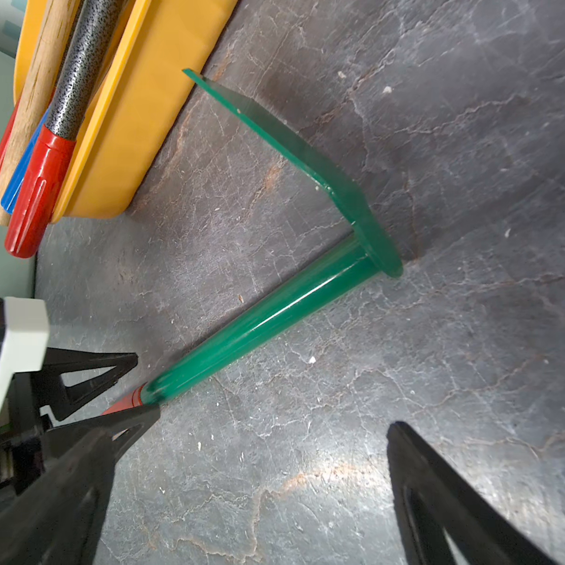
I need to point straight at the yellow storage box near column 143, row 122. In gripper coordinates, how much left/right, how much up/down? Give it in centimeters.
Move 8.2 cm to the left and 7.6 cm up.
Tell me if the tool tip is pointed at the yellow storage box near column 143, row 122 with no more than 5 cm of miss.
No
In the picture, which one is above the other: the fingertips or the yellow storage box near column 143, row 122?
The yellow storage box near column 143, row 122 appears above the fingertips in the picture.
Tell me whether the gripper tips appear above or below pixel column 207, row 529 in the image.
The gripper tips appear above pixel column 207, row 529 in the image.
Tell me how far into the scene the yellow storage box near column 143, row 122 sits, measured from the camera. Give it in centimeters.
Maybe 24.5 cm.
